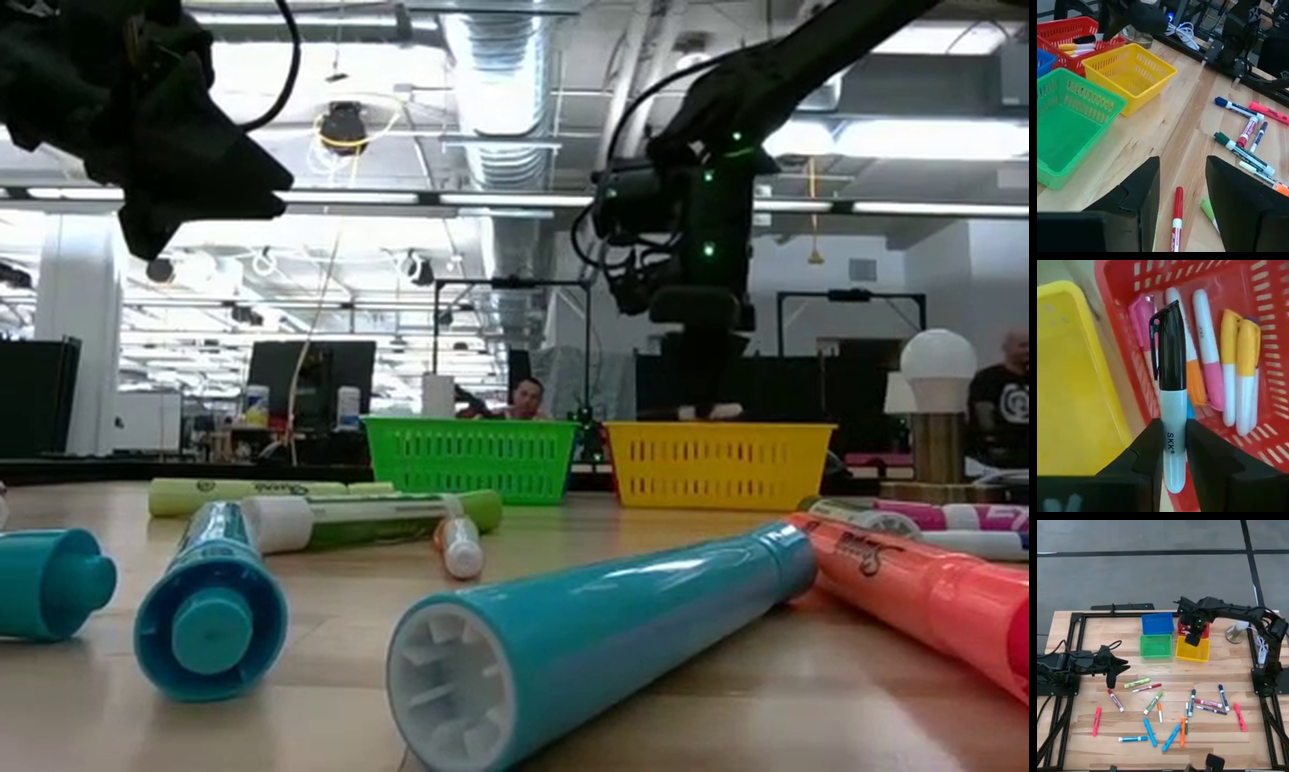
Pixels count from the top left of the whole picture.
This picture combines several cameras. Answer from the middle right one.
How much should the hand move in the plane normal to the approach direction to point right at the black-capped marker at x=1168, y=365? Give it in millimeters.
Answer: left: 4 and up: 32
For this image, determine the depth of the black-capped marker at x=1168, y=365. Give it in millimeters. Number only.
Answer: 92
